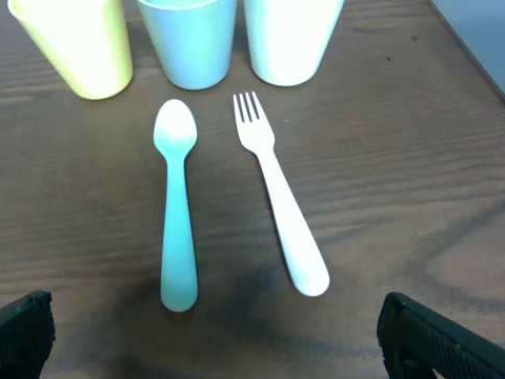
**Question:** would 60 millimetres of forward travel leave the gripper short of the fork at (307, 268)
**Answer:** yes

**Question:** Estimate how much forward motion is left before the fingertips draw level with the spoon at (174, 124). Measure in millimeters. Tell me briefly.
**Answer:** 190 millimetres in the pointing direction.

**Question:** How far is it, along the gripper's heading, from the fingertips to the yellow cup at (76, 27), in millimeters? Tell me briefly.
**Answer:** Around 181 millimetres forward.

**Question:** What two moves in the plane normal to the approach direction would put the TCP in line with the spoon at (174, 124), in millimeters? Tell me briefly.
**Answer:** 28 millimetres left and 1 millimetre up in the gripper frame.

**Question:** How big is the sideways gap from the hand to the fork at (307, 268), and which way, in millimeters? Tell me briefly.
**Answer:** Probably 59 millimetres right.

